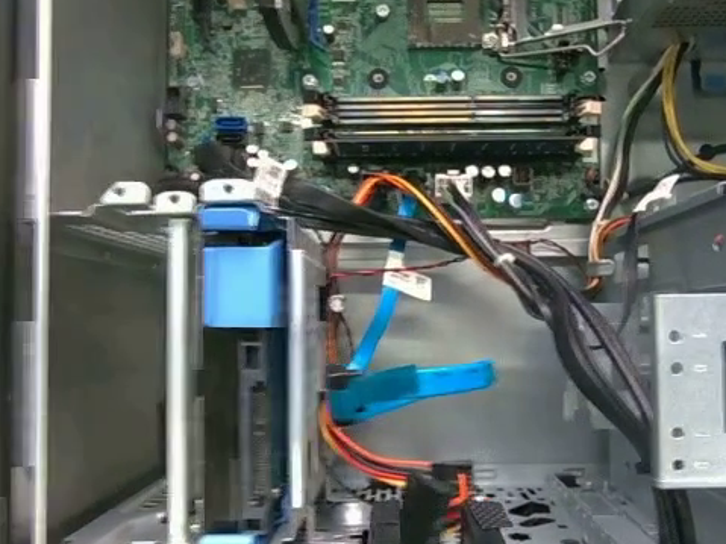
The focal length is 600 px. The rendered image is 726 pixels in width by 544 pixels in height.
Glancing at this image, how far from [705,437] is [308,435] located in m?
0.130

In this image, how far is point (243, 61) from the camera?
348 mm

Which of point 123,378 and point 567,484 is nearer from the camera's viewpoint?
point 123,378

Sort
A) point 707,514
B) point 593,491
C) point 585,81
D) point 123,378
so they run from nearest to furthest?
point 707,514 < point 123,378 < point 593,491 < point 585,81

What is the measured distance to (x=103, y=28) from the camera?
0.853 feet

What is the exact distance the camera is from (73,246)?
251 millimetres

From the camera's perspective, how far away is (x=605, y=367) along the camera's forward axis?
0.230m

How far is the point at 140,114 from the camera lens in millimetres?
304

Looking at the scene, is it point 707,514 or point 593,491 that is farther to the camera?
point 593,491

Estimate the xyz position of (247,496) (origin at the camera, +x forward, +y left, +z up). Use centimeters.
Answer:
(19.6, 3.8, -7.3)

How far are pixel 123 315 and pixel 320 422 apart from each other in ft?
0.382

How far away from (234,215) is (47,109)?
0.225ft

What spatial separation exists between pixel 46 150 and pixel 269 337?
0.091 metres

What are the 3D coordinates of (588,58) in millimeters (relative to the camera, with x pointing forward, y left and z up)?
(333, -126, 119)

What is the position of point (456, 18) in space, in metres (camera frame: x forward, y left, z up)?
(0.342, -0.053, 0.142)

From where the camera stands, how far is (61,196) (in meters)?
0.206

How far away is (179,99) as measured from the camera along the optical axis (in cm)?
34.1

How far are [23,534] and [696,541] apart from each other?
0.215 metres

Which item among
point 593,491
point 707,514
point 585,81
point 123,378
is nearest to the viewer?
point 707,514

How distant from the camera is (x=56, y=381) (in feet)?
0.745

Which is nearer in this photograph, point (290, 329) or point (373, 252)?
point (290, 329)

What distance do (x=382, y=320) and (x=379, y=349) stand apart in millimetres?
73

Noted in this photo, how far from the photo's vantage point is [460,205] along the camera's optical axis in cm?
29.1
